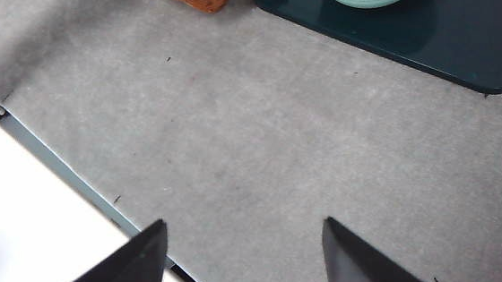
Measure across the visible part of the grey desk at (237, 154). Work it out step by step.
True span ≈ 25.7 cm
Opposite edges: (191, 273), (289, 22)
Apparent span = √((289 − 191)² + (273 − 22)²) = 269 px
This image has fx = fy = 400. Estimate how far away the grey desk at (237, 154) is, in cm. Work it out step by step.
Distance = focal length × true span ÷ apparent span = 400 × 25.7 ÷ 269 = 38.2 cm
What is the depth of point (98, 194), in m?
0.393
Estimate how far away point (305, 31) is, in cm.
40.0
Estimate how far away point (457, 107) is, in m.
0.323
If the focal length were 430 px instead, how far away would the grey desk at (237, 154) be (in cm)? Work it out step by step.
Distance = focal length × true span ÷ apparent span = 430 × 25.7 ÷ 269 = 41.1 cm
